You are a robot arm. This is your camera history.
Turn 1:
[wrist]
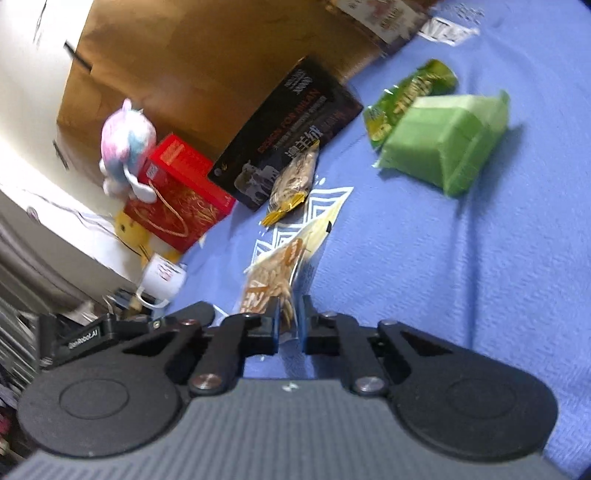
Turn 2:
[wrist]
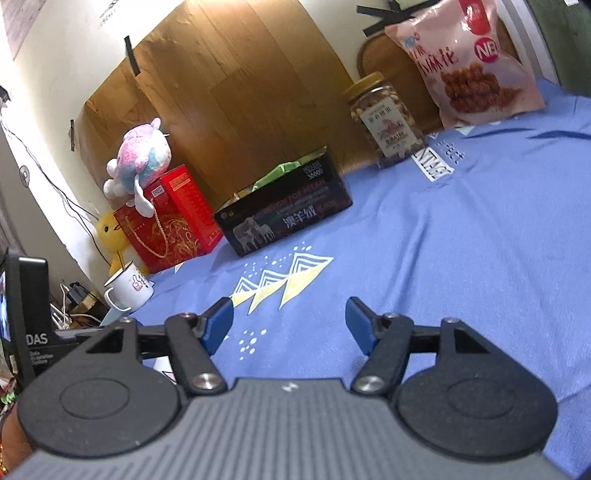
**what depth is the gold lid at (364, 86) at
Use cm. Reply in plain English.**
The depth of the gold lid at (364, 86) is 39.6 centimeters.

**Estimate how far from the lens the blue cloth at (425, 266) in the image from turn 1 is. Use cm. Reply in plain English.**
The z-distance from the camera to the blue cloth at (425, 266) in the image from turn 1 is 11.1 centimeters.

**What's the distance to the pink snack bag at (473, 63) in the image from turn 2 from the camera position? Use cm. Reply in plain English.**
The camera's distance to the pink snack bag at (473, 63) in the image from turn 2 comes out to 28.4 centimeters.

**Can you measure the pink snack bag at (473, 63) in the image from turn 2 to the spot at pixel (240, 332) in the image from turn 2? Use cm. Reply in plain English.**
The vector from the pink snack bag at (473, 63) in the image from turn 2 to the spot at pixel (240, 332) in the image from turn 2 has a length of 49.2 centimeters.

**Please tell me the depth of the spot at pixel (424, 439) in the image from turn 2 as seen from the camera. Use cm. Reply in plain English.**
From the lens, the spot at pixel (424, 439) in the image from turn 2 is about 3.5 centimeters away.

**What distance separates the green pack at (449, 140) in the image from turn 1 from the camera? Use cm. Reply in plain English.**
In camera coordinates, the green pack at (449, 140) in the image from turn 1 has a depth of 10.4 centimeters.

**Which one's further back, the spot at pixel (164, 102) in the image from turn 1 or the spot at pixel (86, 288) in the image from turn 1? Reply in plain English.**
Of the spot at pixel (164, 102) in the image from turn 1 and the spot at pixel (86, 288) in the image from turn 1, the one farther from the camera is the spot at pixel (86, 288) in the image from turn 1.

